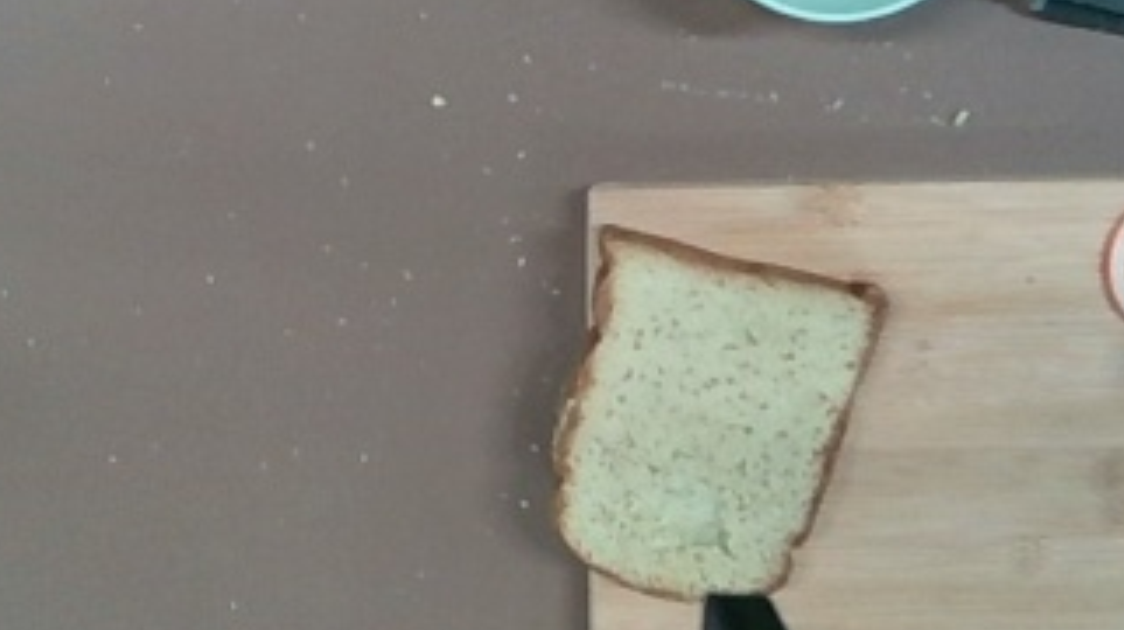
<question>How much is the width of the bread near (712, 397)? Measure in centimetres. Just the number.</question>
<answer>10.7</answer>
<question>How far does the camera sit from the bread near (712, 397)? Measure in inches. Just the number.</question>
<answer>21.0</answer>
